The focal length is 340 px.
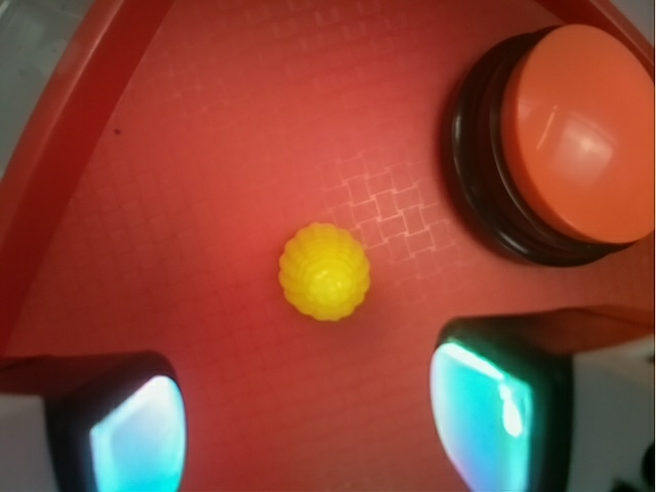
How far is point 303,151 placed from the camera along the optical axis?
12.0cm

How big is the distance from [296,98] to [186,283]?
77 mm

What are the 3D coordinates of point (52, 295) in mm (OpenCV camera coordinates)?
(-95, 16, 118)

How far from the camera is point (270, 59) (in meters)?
0.12

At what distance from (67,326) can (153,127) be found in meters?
0.08

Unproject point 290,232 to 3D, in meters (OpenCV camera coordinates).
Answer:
(-0.007, -0.007, 0.121)

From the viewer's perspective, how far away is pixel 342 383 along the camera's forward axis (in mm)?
124

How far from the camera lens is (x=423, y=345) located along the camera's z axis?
12.5cm

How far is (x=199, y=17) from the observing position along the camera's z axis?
116 millimetres

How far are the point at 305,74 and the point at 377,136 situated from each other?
0.111 ft

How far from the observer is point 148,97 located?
11.7 cm

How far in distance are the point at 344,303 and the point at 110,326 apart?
87mm

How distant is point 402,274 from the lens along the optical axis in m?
0.12

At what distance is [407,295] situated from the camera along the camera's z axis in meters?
0.12

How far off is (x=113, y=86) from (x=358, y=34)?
88 millimetres

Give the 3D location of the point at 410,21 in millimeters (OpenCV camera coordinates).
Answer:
(36, -84, 119)

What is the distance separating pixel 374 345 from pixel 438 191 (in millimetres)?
61

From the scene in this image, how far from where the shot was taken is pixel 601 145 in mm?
89
